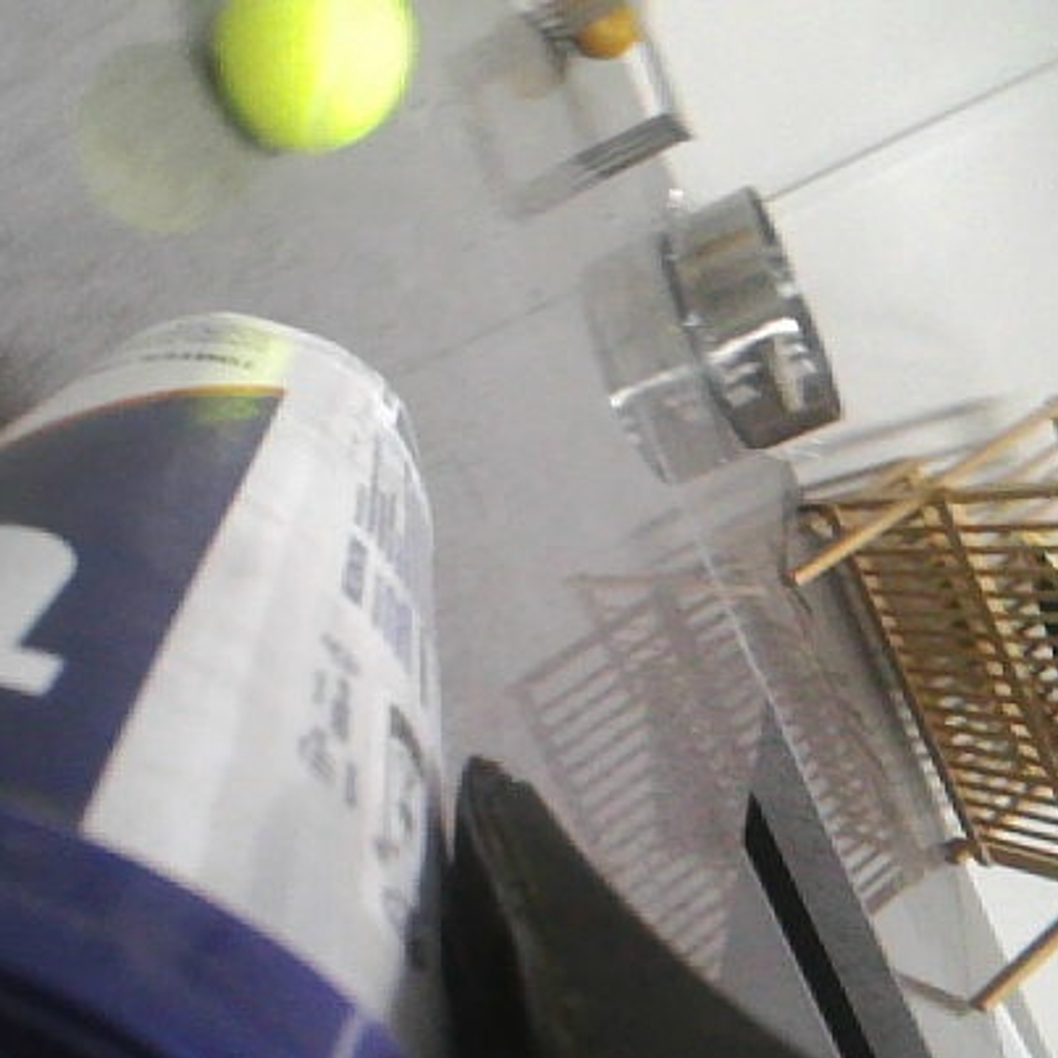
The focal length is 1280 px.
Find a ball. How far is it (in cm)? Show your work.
Location: (308, 72)
Opposite edges: (216, 76), (408, 76)
Apparent size = 408 - 216 = 192 px
Real size: about 6.6 cm
Distance from the camera = focal length * real size / apparent size = 1280 * 6.6 / 192 = 44.0 cm
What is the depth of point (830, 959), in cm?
93.2
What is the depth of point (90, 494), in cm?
12.3
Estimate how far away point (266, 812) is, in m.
0.09
